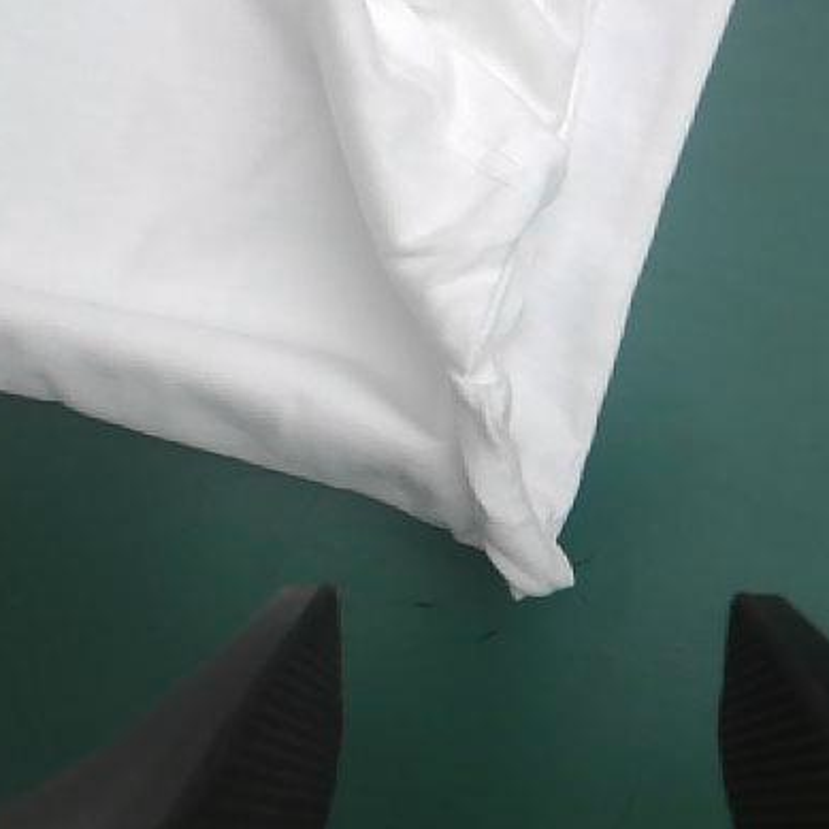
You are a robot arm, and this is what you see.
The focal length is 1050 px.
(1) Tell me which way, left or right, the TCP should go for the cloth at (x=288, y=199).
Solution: left
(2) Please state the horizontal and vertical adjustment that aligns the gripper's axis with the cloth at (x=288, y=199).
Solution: Shift 6.3 centimeters left and 2.2 centimeters up.
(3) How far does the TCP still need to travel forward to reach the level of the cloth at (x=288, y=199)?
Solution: 17.6 centimeters ahead.
